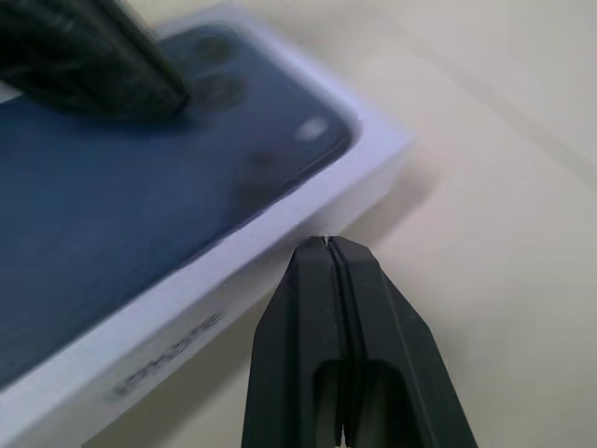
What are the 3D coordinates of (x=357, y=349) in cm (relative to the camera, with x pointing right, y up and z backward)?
(1.0, -2.1, -6.0)

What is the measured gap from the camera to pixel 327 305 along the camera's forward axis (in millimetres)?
66

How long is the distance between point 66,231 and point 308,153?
63mm

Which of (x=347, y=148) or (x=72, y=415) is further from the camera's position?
(x=347, y=148)

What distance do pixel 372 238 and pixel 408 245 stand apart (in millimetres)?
12

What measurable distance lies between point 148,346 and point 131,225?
0.093 feet

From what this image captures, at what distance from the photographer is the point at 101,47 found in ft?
0.292

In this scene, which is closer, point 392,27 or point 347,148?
point 347,148

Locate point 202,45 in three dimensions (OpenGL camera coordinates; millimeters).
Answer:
(-30, 59, -121)

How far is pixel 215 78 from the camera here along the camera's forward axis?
11.3 centimetres

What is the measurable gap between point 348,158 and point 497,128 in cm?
8.7

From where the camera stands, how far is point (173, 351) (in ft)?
0.280

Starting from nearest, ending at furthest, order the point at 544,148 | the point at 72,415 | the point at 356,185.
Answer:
the point at 72,415, the point at 356,185, the point at 544,148

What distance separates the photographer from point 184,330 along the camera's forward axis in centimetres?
8.2

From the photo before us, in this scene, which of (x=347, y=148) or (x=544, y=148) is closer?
(x=347, y=148)

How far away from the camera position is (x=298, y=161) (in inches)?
3.93

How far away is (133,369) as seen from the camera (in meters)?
0.078

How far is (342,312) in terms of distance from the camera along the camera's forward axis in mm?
67

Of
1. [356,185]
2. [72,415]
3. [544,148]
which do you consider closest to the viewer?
[72,415]

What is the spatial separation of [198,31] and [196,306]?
9.6cm

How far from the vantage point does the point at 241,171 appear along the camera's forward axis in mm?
96

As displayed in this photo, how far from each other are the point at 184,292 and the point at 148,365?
0.75 inches

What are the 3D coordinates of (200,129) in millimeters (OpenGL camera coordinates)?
(-27, 27, -104)
